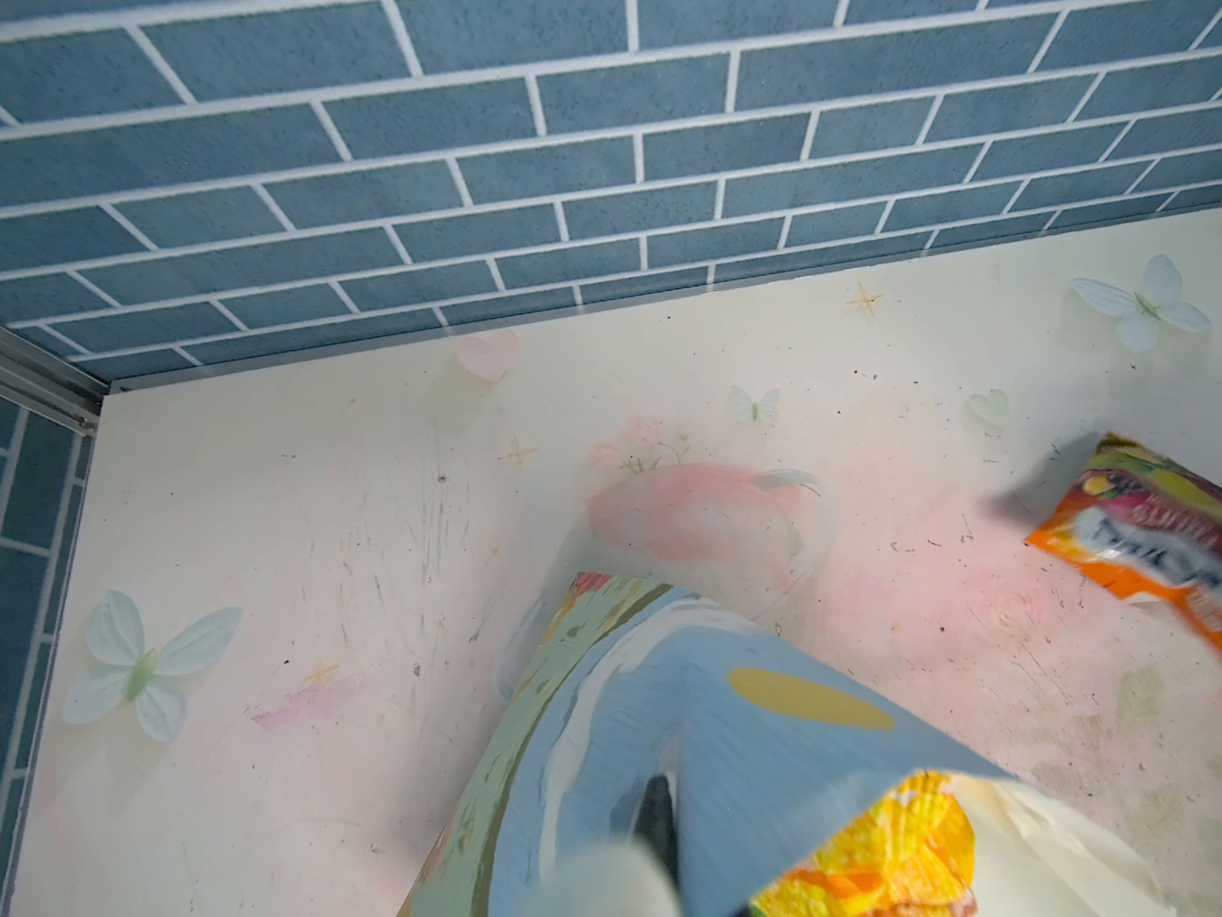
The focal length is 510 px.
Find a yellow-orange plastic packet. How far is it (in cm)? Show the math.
Location: (1148, 526)
Edges: (1142, 598), (1211, 483)
Span in pixels = sqrt((1211 - 1142)^2 + (598 - 483)^2) = 134 px
Actual span: about 8.8 cm
Depth = focal length * actual span / span in pixels = 510 * 8.8 / 134 = 33.5 cm
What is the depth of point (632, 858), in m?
0.070
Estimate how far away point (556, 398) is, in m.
0.429
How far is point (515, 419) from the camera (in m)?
0.422
